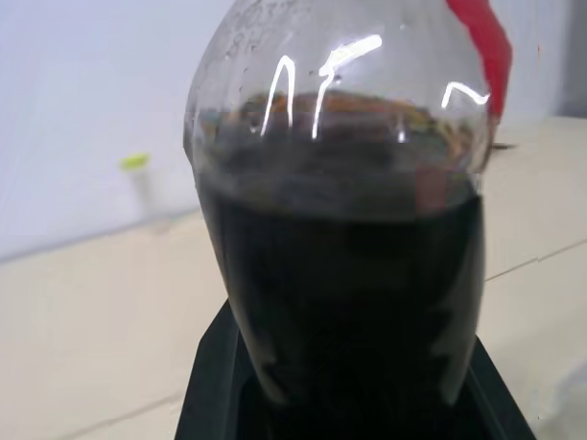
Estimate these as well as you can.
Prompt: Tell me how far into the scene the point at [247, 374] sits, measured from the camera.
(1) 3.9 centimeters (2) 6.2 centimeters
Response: 2

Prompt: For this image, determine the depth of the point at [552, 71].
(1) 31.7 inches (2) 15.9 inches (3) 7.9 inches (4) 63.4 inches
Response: 1

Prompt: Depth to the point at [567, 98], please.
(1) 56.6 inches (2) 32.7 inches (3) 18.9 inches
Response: 2

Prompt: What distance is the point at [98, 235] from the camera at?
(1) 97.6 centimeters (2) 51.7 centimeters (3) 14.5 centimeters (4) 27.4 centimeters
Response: 2

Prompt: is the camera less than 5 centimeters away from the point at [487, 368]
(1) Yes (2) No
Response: 2

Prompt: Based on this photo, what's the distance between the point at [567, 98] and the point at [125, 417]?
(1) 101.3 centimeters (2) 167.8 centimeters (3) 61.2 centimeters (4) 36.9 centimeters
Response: 1

